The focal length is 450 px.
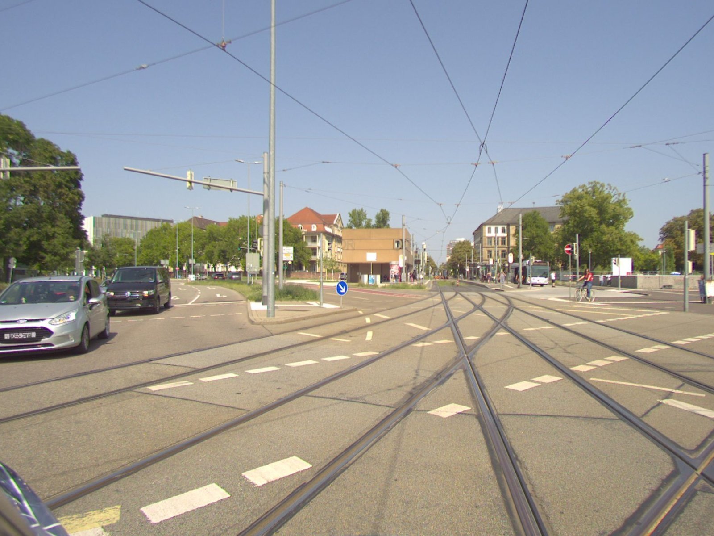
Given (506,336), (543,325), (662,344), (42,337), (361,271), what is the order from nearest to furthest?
(42,337) < (662,344) < (506,336) < (543,325) < (361,271)

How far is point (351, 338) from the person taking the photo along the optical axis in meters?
11.3

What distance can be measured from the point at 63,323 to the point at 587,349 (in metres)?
10.6

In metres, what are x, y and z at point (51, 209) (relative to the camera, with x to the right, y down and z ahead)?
(-37.25, -6.97, 55.33)

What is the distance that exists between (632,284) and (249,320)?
45537mm

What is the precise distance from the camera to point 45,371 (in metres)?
7.78

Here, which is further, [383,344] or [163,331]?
[163,331]

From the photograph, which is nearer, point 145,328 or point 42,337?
point 42,337

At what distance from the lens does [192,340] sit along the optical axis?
11.5m

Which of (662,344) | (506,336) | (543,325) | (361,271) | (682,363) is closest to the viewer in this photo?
(682,363)

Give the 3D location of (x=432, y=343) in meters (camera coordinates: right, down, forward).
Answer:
(1.74, 1.70, 10.28)

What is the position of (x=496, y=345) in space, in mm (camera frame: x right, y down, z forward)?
(3133, 1682, 9940)

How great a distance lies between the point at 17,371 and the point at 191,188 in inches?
549

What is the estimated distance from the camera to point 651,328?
12886mm

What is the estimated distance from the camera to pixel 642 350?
8976mm

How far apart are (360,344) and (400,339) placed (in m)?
1.19

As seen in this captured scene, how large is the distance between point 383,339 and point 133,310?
12.1 metres

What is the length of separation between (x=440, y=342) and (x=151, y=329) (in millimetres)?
9831

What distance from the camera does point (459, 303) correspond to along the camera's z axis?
2626 centimetres

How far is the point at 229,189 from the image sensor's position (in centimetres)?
2139

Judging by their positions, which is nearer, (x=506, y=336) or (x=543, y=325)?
(x=506, y=336)

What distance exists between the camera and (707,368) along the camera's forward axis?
7.26 meters

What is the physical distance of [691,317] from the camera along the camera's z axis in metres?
16.1
